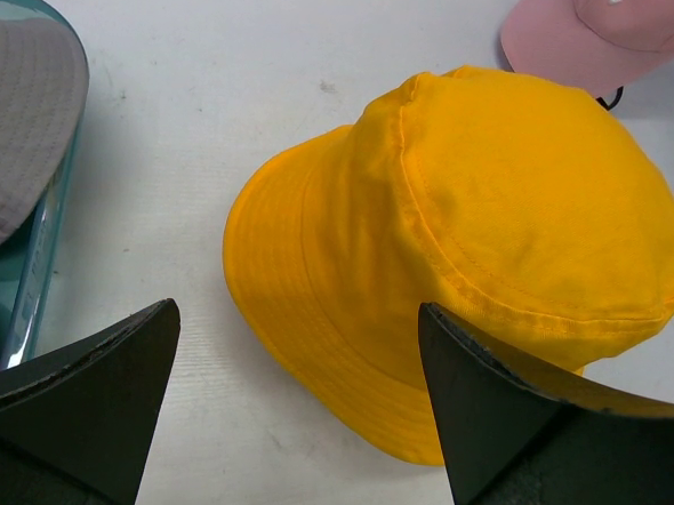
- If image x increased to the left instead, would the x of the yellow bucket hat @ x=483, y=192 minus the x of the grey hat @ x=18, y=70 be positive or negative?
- Negative.
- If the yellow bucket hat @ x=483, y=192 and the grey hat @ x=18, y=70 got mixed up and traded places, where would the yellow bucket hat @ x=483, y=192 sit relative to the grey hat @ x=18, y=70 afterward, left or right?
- Left.
